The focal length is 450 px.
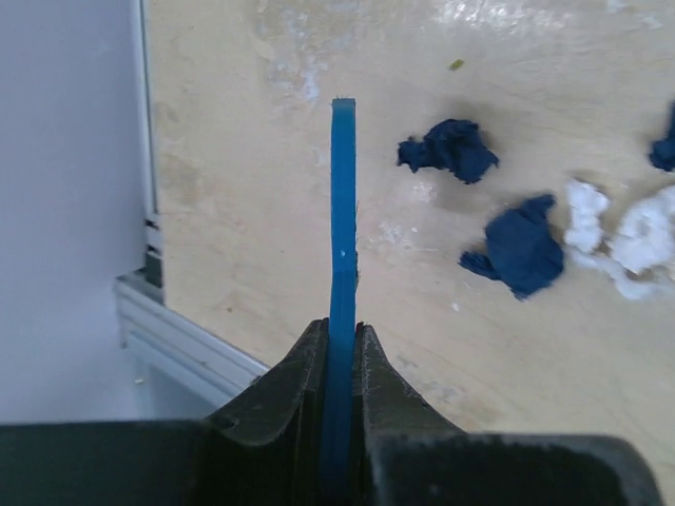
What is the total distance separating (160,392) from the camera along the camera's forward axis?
0.55 metres

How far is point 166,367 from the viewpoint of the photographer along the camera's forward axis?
509 mm

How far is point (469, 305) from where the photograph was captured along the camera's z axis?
0.29 meters

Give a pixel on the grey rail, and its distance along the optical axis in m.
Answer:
[187,343], 0.475 m

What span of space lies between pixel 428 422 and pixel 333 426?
3.4 centimetres

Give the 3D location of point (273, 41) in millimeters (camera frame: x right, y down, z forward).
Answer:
(-41, -138, 299)

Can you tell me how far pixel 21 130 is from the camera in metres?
0.37

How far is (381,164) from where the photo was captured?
0.946 ft

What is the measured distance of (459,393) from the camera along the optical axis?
0.32 meters

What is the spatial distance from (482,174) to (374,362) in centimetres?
16.4

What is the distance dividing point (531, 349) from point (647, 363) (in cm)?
6.3

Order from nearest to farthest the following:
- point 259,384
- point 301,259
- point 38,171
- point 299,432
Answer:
point 299,432 < point 259,384 < point 301,259 < point 38,171

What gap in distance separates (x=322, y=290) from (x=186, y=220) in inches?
5.84

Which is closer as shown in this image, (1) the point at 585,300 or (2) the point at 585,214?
(2) the point at 585,214

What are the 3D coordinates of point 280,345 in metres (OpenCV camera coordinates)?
(-0.050, 0.082, 0.407)

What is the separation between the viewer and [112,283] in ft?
1.63

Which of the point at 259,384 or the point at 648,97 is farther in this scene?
the point at 648,97

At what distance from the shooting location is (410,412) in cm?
7.7
